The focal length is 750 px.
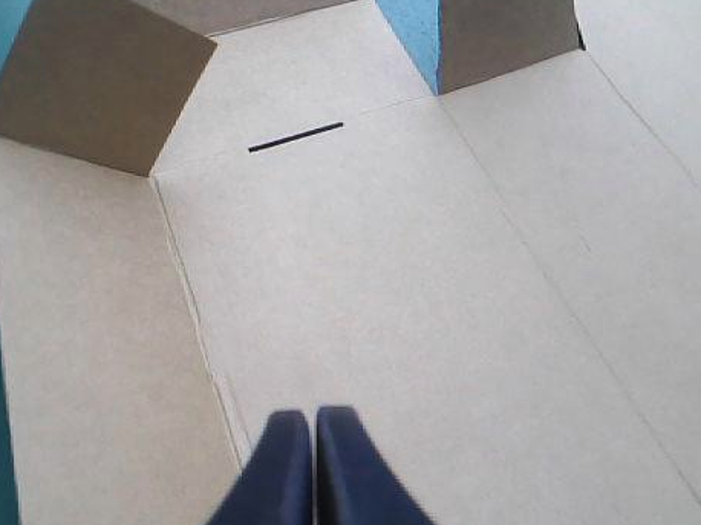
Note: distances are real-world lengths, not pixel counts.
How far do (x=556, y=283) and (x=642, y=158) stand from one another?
0.11 meters

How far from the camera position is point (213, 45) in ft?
1.31

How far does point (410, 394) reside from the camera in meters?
0.36

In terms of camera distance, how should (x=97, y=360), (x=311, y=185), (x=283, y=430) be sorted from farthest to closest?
(x=311, y=185)
(x=97, y=360)
(x=283, y=430)

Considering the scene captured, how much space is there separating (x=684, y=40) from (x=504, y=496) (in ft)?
1.09

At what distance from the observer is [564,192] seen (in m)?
0.43

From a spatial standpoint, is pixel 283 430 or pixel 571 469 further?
pixel 571 469

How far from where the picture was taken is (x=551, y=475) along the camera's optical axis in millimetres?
340

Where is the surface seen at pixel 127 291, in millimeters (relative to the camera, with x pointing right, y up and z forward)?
(-107, -14, 359)

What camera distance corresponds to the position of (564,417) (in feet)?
1.17

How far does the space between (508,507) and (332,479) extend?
0.26m

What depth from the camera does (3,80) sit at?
34.7cm

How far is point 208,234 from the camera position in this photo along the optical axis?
41.2 cm

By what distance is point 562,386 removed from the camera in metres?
0.36

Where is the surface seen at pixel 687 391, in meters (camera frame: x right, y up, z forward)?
(0.156, -0.060, 0.365)

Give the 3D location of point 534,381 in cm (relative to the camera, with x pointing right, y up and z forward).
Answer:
(8.7, -5.7, 36.6)

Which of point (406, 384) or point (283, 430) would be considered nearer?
point (283, 430)

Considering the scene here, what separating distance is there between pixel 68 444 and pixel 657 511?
0.24 m

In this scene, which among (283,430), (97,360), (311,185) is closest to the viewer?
(283,430)

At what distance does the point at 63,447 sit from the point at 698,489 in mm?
264

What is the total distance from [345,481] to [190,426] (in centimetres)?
25.3

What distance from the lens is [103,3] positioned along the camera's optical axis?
0.35 metres
